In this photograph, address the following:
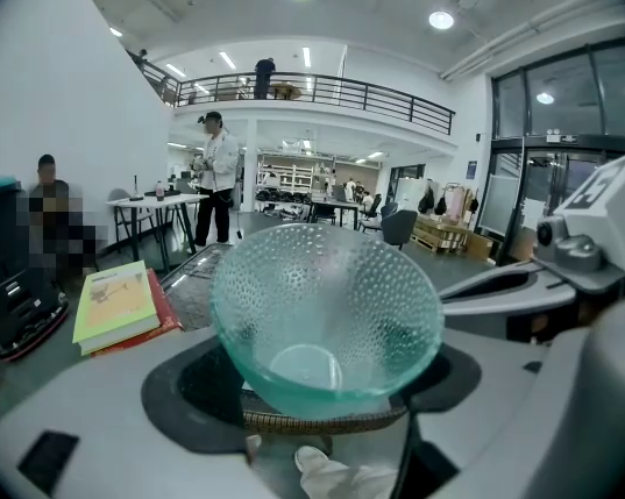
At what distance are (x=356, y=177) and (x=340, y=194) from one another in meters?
3.257

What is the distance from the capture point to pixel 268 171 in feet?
13.823

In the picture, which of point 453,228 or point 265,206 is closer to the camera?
point 453,228

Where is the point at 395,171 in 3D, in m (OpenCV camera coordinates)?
(2.566, -2.394, 4.841)

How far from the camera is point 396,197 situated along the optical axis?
513.5cm

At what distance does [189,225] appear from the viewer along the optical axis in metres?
1.518

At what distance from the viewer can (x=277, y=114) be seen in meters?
3.384

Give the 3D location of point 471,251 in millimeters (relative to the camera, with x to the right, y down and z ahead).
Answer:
(3570, 100, 3155)

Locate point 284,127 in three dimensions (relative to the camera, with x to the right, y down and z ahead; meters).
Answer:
(-0.706, -3.073, 3.813)

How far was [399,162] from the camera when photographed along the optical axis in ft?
15.446

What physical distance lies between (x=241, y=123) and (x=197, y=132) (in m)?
1.478

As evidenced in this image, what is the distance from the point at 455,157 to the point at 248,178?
17.882 feet

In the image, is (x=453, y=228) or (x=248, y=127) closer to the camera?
(x=453, y=228)

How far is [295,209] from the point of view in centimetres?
425.3

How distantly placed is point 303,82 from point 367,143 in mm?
2336

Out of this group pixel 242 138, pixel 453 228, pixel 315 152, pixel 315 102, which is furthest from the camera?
pixel 315 152

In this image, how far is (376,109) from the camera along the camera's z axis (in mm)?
3446

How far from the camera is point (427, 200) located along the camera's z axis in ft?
14.051

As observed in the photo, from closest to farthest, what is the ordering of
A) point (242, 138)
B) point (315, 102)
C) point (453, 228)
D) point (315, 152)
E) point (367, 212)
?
point (453, 228)
point (315, 102)
point (242, 138)
point (315, 152)
point (367, 212)

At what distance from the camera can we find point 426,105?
3280mm

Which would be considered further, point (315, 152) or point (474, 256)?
point (315, 152)

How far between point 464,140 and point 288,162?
472.4 cm

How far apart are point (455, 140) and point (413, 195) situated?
1997 millimetres
